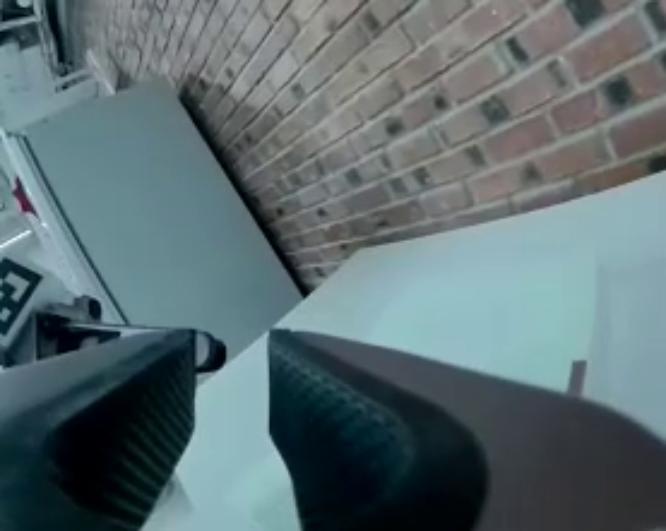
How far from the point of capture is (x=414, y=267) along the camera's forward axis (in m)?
0.706

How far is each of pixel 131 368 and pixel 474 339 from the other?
16.99 inches

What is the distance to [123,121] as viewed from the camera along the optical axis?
0.897 m

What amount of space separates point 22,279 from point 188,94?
109.2 cm

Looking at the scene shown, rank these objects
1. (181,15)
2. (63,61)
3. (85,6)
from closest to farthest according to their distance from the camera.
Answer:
(181,15) < (85,6) < (63,61)

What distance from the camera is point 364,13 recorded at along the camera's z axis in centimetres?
55.1

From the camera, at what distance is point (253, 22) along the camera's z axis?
27.77 inches

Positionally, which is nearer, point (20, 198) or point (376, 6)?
point (376, 6)

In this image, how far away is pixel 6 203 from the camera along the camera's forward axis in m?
2.979

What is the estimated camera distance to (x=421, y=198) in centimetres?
76.1

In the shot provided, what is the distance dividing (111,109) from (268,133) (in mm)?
495

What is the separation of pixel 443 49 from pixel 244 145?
0.705 m

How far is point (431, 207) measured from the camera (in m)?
0.761

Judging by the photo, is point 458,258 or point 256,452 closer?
point 256,452

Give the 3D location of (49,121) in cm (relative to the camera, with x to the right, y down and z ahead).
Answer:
(-78.8, -37.0, 75.7)

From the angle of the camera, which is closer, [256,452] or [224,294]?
[256,452]

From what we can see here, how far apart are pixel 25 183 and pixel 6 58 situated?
1.716 metres

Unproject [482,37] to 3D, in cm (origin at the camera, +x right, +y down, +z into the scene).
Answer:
(24.2, -31.6, 47.8)

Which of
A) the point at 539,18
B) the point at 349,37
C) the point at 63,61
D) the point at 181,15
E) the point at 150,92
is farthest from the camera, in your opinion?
the point at 63,61

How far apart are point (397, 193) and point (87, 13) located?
1.743m

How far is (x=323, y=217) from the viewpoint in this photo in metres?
1.018

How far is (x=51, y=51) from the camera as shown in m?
1.580

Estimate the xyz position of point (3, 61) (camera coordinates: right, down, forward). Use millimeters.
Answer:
(-2029, -1179, 1403)
